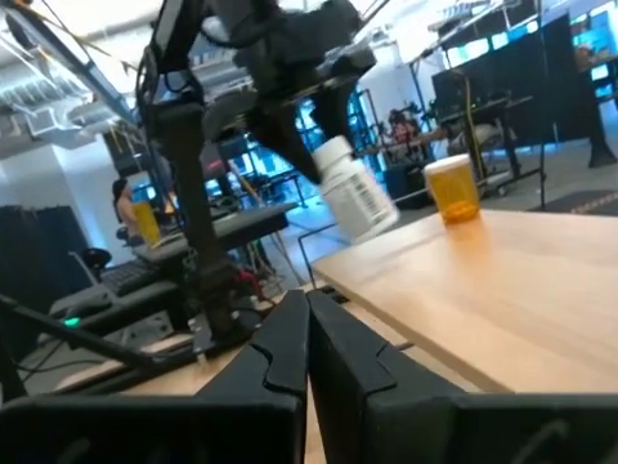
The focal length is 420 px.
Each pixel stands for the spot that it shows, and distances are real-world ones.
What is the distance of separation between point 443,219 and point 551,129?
13.429 ft

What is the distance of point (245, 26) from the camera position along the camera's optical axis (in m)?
0.37

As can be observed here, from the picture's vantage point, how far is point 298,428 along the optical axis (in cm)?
3.8

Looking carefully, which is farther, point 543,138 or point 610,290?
point 543,138

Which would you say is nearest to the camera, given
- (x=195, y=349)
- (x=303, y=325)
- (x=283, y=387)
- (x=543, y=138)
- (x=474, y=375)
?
(x=283, y=387)

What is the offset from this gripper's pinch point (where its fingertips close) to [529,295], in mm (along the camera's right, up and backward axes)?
(130, -19, -150)

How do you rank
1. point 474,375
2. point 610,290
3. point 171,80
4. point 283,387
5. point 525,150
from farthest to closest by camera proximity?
point 525,150 > point 171,80 > point 610,290 > point 474,375 > point 283,387

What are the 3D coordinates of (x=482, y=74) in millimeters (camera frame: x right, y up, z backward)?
(1675, 1539, -4233)

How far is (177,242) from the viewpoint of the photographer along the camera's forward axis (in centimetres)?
124.3

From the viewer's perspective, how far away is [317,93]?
15.54 inches

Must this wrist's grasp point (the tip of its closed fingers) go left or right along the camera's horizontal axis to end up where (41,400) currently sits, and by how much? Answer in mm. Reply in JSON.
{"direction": "left", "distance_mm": 22}

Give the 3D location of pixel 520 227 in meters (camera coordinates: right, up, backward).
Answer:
(0.184, 0.004, -0.383)

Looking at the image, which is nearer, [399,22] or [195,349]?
[195,349]

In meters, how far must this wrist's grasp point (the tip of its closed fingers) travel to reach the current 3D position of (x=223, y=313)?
0.63

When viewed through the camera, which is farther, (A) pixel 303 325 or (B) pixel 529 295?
(B) pixel 529 295

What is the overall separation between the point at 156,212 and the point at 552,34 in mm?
3964

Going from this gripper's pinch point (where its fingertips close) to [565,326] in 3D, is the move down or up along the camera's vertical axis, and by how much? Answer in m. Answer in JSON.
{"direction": "down", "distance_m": 0.028}

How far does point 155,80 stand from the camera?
53.4 cm

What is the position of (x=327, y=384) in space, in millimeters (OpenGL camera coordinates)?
(3, -30, -82)

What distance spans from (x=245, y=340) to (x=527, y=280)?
1.717ft

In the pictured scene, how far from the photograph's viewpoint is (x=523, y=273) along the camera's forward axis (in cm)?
29.2

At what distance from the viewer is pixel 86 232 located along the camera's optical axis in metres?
4.21

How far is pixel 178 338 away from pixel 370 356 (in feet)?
2.56

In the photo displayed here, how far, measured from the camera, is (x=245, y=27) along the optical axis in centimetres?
36.6

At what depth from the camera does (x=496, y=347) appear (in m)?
0.22

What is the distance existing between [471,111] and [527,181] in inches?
33.77

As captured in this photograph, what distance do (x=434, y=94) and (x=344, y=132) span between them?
451.0 centimetres
